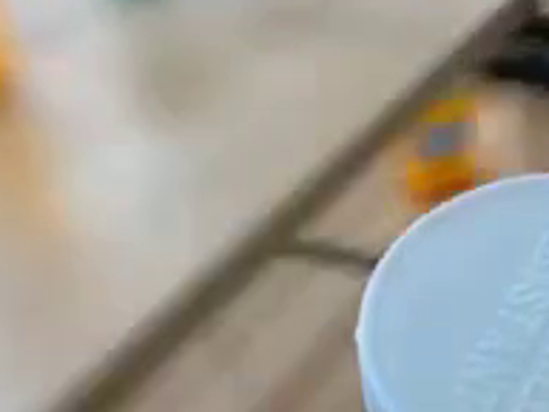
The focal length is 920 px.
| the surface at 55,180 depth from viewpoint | 23.8 centimetres |
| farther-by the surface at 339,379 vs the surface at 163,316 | 18.6 centimetres |
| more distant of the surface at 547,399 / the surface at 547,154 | The surface at 547,154 |
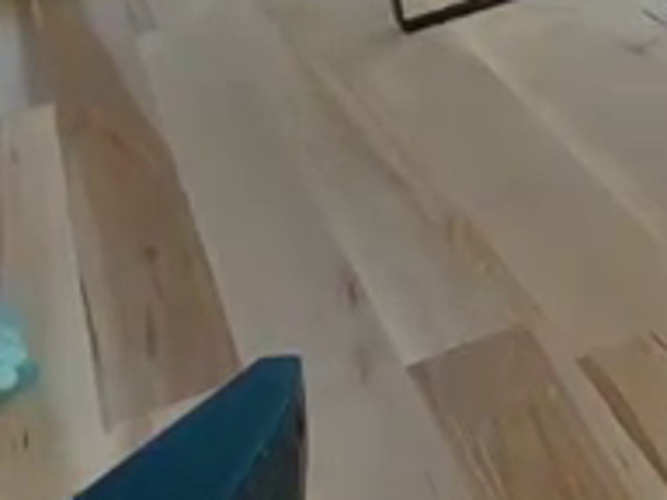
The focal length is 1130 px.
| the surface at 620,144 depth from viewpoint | 39.5 centimetres |
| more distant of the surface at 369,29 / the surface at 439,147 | The surface at 369,29 |
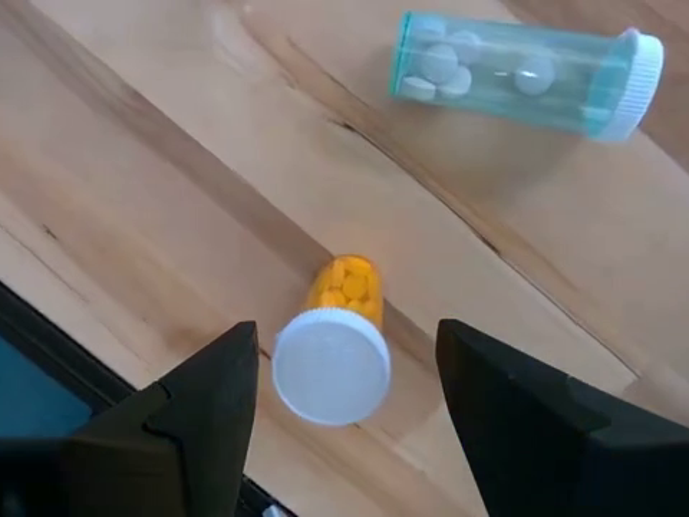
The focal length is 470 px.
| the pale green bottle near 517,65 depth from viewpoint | 13.1 centimetres |
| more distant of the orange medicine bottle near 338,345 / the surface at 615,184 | The surface at 615,184 |
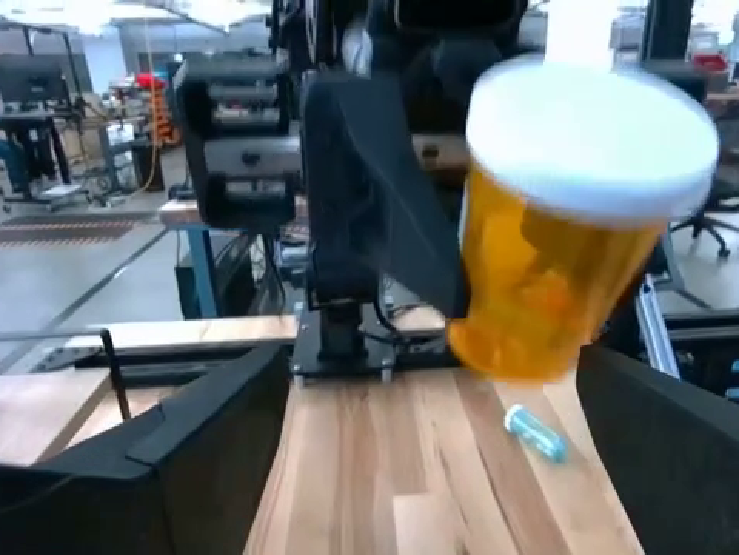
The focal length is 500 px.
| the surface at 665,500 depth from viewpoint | 7.6 centimetres |
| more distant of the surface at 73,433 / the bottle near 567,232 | The surface at 73,433 |
